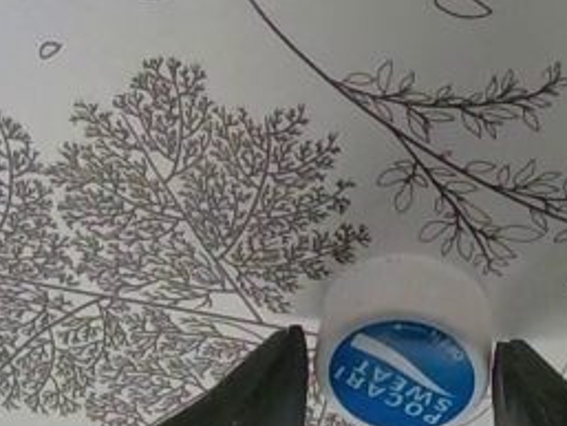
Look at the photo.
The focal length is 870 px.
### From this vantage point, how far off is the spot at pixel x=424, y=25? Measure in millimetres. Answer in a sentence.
The distance from the camera to the spot at pixel x=424, y=25 is 126 mm.

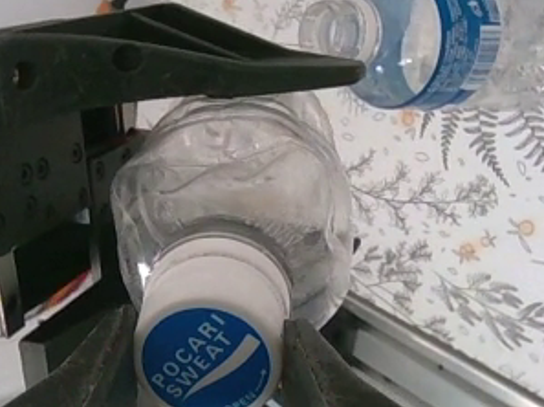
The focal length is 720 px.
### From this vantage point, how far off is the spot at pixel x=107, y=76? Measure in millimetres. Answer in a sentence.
The distance from the camera to the spot at pixel x=107, y=76 is 201 mm.

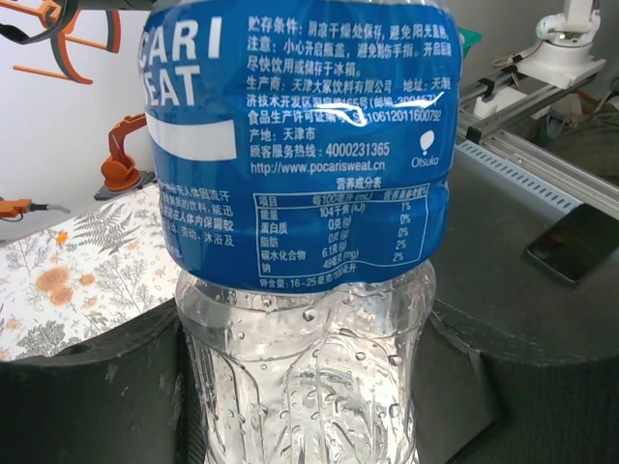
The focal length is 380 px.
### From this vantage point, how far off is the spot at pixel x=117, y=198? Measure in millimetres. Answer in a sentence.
The distance from the camera to the spot at pixel x=117, y=198 is 694 mm.

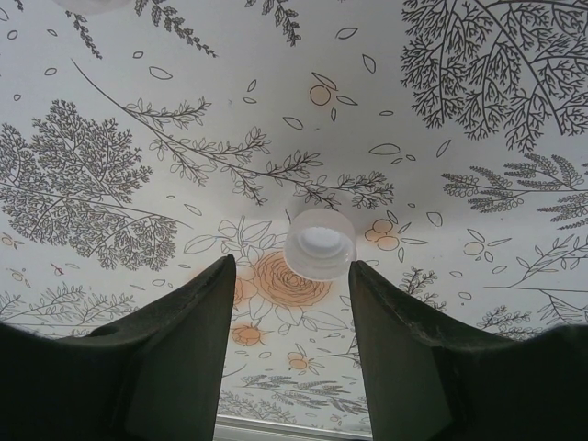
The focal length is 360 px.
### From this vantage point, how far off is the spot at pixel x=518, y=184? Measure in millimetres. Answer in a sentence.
The distance from the camera to the spot at pixel x=518, y=184 is 138 mm.

